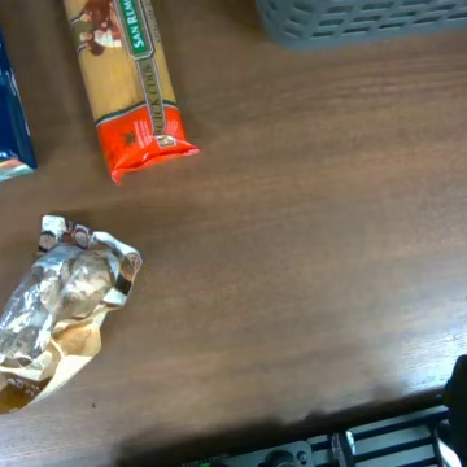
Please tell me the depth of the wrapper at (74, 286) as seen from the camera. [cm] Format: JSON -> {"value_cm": 36.2}
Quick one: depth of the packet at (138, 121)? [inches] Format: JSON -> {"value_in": 15.5}
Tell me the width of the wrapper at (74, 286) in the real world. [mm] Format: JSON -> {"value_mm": 90}
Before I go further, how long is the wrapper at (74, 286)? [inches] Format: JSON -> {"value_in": 7.1}
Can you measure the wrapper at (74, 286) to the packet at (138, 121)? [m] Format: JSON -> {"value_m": 0.161}
